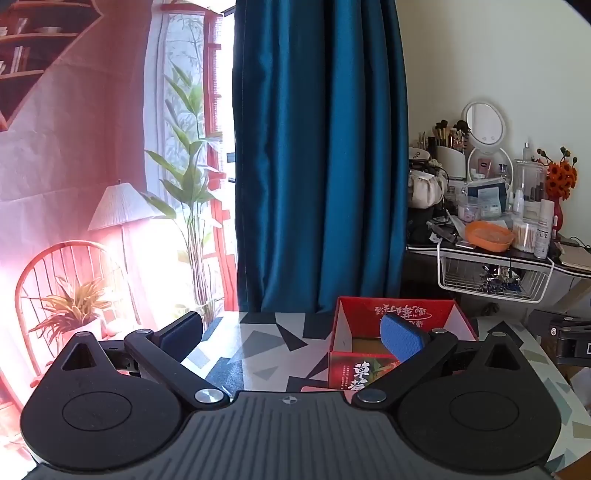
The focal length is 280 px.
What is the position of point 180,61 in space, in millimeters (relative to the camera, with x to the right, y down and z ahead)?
(-399, -679, 773)

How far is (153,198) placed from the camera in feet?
2.661

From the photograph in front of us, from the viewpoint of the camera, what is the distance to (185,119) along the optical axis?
859mm

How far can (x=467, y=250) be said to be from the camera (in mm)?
610

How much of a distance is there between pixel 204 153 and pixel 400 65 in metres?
0.739

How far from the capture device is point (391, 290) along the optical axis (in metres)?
0.739

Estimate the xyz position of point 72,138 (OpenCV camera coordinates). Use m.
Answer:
(-0.587, -0.300, 0.528)

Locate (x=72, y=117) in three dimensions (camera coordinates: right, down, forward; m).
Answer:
(-0.589, -0.357, 0.509)

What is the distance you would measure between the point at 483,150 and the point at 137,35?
4.344 ft

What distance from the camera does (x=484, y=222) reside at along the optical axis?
65.9 cm

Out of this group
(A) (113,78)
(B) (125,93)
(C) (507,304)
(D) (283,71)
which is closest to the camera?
(D) (283,71)

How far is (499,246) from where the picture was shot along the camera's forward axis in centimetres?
55.1

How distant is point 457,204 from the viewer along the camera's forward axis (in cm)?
81.9

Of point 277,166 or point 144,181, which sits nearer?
point 277,166

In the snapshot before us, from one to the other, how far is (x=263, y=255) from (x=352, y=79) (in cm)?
50.6

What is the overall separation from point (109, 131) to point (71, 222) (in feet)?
0.929

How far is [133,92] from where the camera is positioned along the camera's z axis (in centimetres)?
65.6

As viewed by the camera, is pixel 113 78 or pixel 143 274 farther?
pixel 143 274

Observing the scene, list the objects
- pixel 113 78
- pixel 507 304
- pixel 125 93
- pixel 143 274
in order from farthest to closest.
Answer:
pixel 507 304 → pixel 143 274 → pixel 125 93 → pixel 113 78

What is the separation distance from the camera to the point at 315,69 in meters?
0.484

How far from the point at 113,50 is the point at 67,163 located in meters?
0.382

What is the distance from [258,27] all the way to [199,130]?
1.772 ft

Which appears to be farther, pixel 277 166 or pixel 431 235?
pixel 431 235
